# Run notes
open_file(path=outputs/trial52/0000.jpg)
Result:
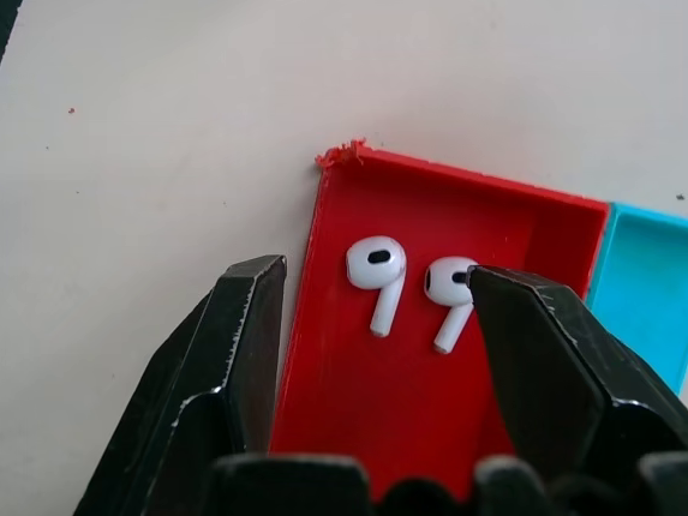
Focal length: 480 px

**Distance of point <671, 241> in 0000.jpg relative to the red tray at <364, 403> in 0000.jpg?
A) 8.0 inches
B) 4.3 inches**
B

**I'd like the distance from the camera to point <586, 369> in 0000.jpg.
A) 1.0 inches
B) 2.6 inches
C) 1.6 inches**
B

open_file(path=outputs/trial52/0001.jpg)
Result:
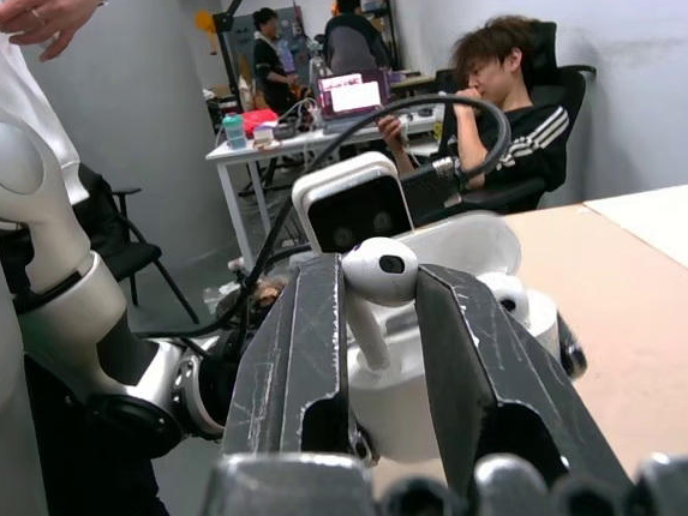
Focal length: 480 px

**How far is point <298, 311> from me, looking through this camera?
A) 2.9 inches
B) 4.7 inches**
A

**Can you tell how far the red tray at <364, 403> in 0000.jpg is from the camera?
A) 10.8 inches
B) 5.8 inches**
B

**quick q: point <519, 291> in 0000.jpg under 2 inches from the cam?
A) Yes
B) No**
B

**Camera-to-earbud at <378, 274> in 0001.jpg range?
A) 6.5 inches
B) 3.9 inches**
B

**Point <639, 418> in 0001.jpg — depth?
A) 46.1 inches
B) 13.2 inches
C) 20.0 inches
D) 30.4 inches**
B

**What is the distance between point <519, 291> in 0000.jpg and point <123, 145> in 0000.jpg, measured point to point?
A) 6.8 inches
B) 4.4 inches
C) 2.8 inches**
B

